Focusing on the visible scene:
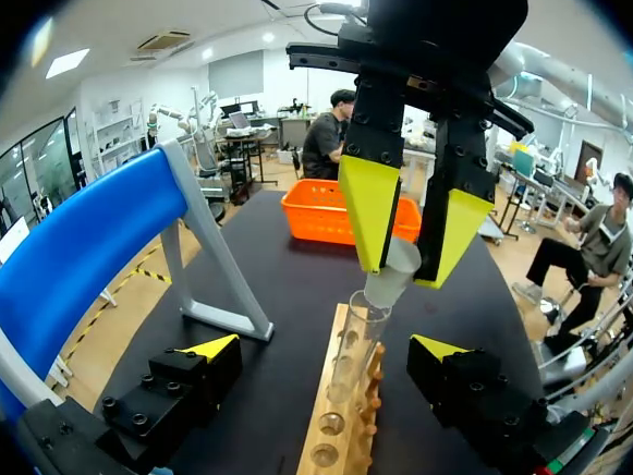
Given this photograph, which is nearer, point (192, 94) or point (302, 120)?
point (302, 120)

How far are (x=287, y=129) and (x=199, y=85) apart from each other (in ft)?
11.217

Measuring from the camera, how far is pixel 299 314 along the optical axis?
0.343 meters

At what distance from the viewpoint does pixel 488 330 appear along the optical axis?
0.291 metres

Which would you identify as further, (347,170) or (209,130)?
(209,130)

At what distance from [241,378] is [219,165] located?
2961 mm

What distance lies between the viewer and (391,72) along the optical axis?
79mm

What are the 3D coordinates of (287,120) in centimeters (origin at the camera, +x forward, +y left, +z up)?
(350.9, 49.8, 197.0)

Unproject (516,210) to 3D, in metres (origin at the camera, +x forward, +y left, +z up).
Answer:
(1.750, -2.102, 0.333)

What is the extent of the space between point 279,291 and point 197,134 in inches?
106.03

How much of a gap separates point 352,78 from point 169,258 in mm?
5279

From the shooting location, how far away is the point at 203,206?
0.676 feet

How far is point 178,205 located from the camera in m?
0.185

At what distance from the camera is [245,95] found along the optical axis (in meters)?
4.726

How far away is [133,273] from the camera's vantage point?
1499 mm

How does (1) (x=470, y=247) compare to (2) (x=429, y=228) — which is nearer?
(2) (x=429, y=228)

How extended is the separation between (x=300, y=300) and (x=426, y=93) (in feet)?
1.109

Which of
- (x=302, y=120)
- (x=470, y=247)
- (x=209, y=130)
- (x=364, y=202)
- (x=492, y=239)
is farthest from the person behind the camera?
(x=302, y=120)

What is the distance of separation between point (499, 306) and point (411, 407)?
0.280m

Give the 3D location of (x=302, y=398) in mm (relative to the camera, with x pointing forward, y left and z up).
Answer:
(231, 19, -194)

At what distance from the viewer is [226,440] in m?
0.174

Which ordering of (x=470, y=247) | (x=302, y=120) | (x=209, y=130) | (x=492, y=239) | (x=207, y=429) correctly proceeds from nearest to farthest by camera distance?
(x=207, y=429) < (x=470, y=247) < (x=492, y=239) < (x=209, y=130) < (x=302, y=120)

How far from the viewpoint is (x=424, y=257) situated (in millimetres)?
82
